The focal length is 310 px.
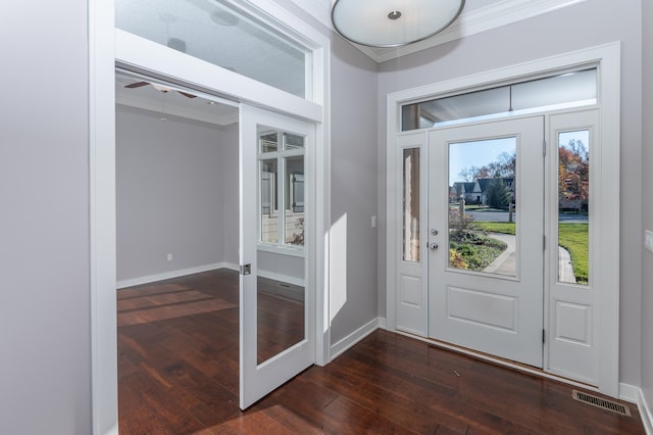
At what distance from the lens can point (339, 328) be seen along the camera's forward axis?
2.97m

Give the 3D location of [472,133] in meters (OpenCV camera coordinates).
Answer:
(1.35, -0.77, 2.89)

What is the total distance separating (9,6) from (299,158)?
1.74 meters

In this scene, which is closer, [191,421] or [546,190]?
[191,421]

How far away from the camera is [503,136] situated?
2.75 meters

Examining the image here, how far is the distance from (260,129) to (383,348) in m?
2.32

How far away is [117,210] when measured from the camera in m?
4.99

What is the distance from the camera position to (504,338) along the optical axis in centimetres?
281

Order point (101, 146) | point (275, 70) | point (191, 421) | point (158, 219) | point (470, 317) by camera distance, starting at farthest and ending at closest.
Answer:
point (158, 219)
point (470, 317)
point (275, 70)
point (191, 421)
point (101, 146)

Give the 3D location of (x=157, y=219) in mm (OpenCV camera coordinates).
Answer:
(-2940, 27, 5477)

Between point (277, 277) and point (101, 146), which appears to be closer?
point (101, 146)

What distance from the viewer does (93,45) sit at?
1.39 meters

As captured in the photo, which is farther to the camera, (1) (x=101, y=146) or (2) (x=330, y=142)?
(2) (x=330, y=142)

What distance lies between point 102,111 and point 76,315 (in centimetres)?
92

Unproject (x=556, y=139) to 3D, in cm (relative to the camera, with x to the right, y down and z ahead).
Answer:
(184, -63, 252)

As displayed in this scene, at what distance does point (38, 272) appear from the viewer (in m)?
1.29

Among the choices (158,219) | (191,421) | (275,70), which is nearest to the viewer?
(191,421)

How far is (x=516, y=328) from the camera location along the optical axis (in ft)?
9.02

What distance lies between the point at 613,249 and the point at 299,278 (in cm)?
236

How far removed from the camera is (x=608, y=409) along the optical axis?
217cm

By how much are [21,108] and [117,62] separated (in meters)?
0.45

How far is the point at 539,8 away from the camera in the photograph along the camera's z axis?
254cm

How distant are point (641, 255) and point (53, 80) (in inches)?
140
